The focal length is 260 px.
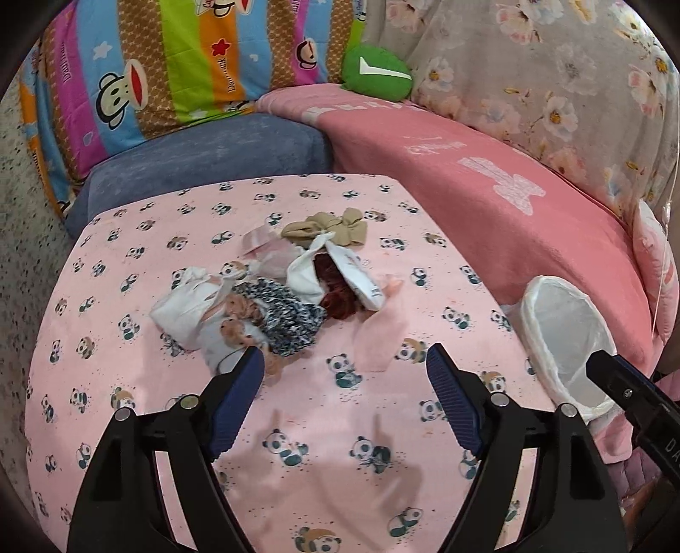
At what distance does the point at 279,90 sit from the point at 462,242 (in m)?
0.90

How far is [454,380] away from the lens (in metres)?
0.09

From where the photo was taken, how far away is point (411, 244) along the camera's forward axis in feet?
1.18

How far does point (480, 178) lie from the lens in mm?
479

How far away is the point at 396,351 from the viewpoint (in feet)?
0.78

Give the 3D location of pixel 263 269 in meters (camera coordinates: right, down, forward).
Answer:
(-0.071, -0.008, 0.219)

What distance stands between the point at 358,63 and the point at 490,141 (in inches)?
26.92

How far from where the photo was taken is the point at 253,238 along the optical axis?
301 millimetres

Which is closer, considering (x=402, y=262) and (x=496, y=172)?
(x=402, y=262)

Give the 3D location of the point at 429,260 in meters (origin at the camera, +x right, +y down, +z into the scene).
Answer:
(0.112, -0.024, 0.342)

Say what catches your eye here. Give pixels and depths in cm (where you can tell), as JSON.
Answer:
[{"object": "bin", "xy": [565, 340], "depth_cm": 36.4}, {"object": "blue cushion", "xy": [204, 158], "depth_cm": 51.5}, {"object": "pink panda-print table", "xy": [128, 383]}, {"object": "beige scrunchie", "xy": [327, 228]}]

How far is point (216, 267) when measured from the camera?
11.32 inches

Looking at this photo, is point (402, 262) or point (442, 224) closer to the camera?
point (402, 262)

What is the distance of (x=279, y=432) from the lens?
0.18 meters

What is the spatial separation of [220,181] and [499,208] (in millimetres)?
605

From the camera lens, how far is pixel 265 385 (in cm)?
20.8

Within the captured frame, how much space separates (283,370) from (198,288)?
0.12m
